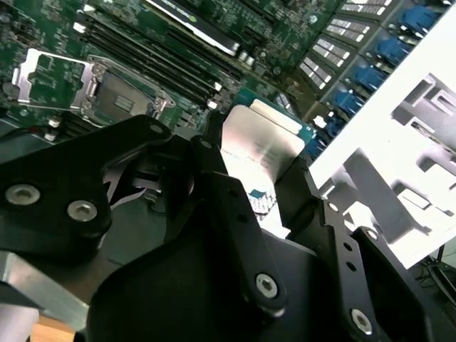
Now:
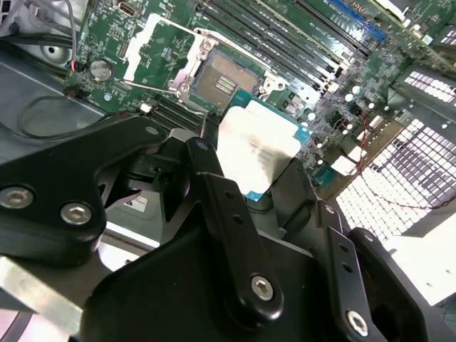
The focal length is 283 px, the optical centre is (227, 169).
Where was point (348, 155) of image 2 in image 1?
hidden
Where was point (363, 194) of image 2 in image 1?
hidden
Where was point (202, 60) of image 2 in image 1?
[99, 82]
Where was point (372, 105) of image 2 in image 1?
hidden
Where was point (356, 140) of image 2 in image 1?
hidden
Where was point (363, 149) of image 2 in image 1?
hidden
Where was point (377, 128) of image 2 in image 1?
hidden
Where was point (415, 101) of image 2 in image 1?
hidden
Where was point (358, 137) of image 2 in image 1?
hidden
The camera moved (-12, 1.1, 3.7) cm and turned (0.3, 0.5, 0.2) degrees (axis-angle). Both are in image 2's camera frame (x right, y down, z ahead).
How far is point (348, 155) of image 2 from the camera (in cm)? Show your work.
In image 1: hidden, so can't triangulate
Depth by eye: about 29.4 cm
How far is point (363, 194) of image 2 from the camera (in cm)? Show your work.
In image 1: hidden, so can't triangulate
Depth by eye: about 27.6 cm
